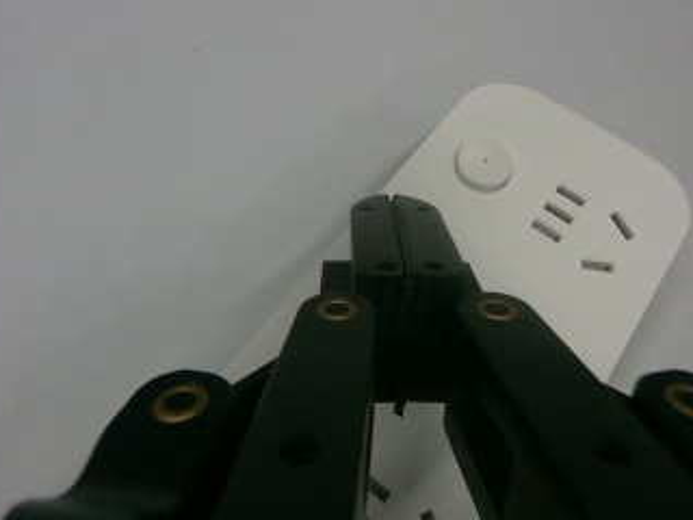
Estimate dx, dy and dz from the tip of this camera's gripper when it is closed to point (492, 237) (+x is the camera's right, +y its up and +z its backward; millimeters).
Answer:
(23, 12, 0)

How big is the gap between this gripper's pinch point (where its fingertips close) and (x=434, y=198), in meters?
0.024

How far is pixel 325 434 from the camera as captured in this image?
5.3cm

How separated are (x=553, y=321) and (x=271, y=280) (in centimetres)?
7.9

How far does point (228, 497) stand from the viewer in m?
0.046

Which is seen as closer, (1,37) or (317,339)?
(317,339)

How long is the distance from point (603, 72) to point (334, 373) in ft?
0.566

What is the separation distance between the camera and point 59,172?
156 mm

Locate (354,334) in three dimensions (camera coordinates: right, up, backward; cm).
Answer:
(0.1, -1.1, -7.0)

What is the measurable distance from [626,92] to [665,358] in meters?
0.099

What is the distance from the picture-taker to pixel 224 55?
0.581ft

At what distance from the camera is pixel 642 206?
0.380 ft

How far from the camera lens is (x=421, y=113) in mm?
166

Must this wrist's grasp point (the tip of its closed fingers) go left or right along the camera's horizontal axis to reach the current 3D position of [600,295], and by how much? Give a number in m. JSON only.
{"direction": "right", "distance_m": 0.046}

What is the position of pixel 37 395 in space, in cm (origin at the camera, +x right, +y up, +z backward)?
(-8.4, -3.7, -12.8)

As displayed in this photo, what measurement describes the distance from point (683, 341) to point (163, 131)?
6.99 inches

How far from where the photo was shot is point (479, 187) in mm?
117

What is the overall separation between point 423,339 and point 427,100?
11.3 cm

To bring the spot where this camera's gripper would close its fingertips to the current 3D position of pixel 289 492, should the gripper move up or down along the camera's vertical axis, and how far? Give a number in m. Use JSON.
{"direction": "down", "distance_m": 0.017}

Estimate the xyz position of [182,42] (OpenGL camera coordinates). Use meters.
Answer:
(-0.063, 0.083, -0.180)

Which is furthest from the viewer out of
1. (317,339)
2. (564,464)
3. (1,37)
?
(1,37)

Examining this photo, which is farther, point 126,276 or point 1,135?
point 1,135

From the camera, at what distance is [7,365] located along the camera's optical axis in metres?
0.131

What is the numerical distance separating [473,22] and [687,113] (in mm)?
86

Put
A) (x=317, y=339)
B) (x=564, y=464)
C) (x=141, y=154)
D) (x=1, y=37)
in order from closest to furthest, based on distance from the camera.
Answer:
(x=564, y=464)
(x=317, y=339)
(x=141, y=154)
(x=1, y=37)

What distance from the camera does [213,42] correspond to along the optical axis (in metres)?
0.180

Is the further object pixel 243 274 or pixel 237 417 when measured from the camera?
pixel 243 274
